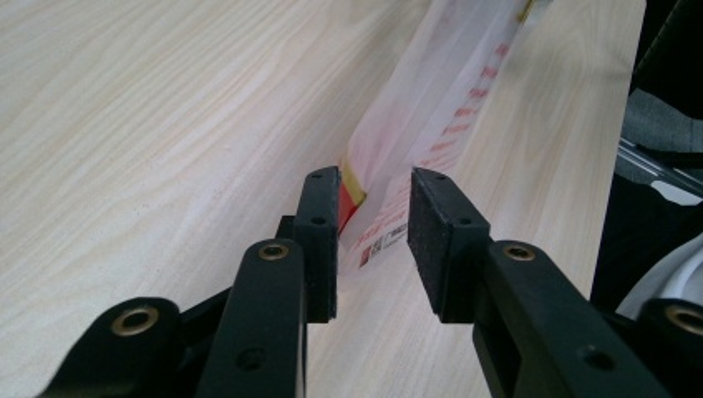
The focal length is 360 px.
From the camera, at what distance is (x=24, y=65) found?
226 mm

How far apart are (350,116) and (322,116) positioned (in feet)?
0.07

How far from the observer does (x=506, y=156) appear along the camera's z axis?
0.26 metres

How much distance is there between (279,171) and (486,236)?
16.4 cm

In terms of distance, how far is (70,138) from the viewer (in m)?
0.21

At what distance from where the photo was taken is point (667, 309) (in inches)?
2.47

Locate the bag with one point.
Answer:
[431, 125]

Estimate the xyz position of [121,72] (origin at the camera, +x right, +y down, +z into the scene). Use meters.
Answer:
(-0.153, -0.085, 0.238)

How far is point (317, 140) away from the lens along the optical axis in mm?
240

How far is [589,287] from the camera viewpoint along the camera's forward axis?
227 millimetres

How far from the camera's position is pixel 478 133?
0.885 ft

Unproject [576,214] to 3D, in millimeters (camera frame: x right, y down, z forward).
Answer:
(157, 11, 251)

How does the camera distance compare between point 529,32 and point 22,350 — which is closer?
point 22,350

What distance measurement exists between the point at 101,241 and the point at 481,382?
211 mm

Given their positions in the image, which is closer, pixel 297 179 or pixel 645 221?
pixel 297 179

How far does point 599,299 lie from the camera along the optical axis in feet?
1.08

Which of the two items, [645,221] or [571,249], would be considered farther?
[645,221]

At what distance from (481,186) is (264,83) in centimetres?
16.8
